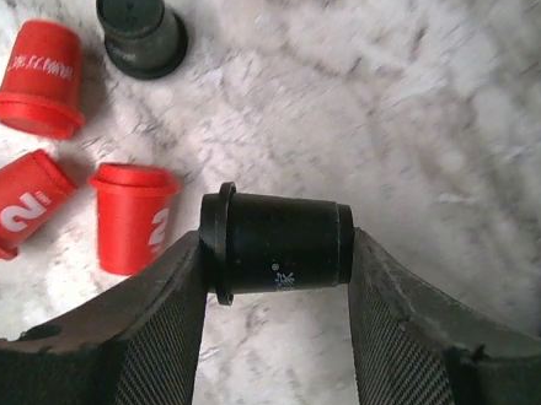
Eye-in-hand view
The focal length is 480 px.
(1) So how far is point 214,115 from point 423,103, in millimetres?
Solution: Around 98 mm.
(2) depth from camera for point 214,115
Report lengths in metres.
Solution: Around 0.221 m.
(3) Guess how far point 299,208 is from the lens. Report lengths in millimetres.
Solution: Around 140 mm.
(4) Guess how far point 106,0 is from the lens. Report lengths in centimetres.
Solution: Around 17.7 cm.
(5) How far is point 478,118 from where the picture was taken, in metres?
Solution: Around 0.224 m.
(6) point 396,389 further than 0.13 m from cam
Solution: No.
